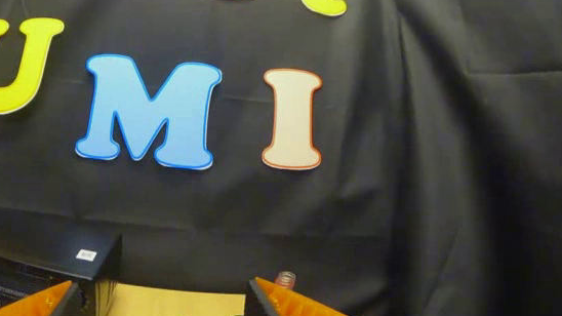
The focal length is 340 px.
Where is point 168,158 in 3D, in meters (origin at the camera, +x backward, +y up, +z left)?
(-0.741, -0.002, 0.263)

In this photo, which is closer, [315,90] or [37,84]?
[37,84]

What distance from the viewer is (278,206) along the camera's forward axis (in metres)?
0.828

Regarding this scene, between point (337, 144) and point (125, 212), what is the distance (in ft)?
1.926

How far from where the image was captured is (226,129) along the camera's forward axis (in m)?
0.794

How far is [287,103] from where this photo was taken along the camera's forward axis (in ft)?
2.809

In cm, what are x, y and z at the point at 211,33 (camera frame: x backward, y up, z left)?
(-79.4, 37.1, 16.3)

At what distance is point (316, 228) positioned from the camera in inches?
33.91

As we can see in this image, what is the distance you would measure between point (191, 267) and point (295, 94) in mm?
565

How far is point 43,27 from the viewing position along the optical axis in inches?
24.79

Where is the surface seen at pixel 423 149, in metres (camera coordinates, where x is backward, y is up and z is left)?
(-0.901, 0.024, -0.423)

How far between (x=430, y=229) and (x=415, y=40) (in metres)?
0.657

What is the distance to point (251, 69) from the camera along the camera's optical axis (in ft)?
2.712

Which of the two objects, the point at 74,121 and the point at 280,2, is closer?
the point at 74,121

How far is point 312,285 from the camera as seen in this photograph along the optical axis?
0.850 meters

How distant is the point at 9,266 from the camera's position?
12.94 inches

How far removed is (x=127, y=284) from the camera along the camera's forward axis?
690 millimetres

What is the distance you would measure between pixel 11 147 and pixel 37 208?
193 mm

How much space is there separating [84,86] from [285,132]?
52.6cm

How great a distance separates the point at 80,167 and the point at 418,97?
38.37 inches

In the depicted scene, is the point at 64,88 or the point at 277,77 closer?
the point at 64,88
